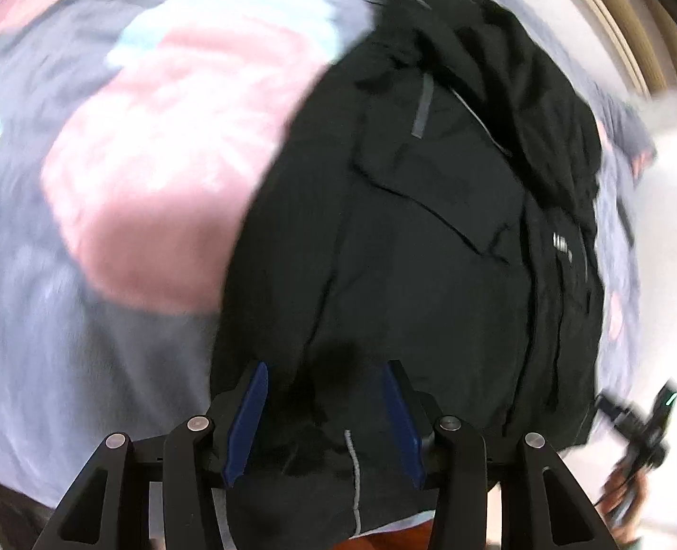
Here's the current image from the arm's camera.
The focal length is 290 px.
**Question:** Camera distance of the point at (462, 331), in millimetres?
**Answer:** Approx. 184 millimetres.

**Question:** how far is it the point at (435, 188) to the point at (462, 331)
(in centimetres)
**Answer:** Approx. 9.7 centimetres.

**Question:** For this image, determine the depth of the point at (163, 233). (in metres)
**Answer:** Approx. 0.118 metres.

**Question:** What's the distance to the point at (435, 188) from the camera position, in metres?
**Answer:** Approx. 0.177 metres.

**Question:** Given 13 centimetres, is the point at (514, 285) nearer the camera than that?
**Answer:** No.

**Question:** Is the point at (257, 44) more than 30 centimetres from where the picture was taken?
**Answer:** No.

